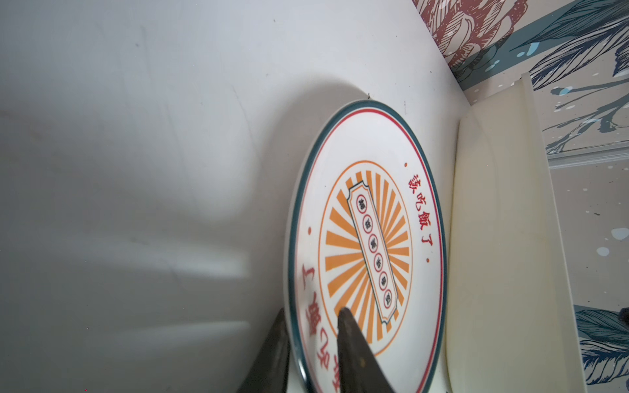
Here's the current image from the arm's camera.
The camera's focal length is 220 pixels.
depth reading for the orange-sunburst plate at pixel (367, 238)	0.143 m.
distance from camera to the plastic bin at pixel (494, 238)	0.228 m.
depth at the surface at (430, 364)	0.163 m.
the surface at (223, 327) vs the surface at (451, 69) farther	The surface at (451, 69).
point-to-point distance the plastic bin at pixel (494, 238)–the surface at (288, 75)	0.248 m.
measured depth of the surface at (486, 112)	0.323 m.
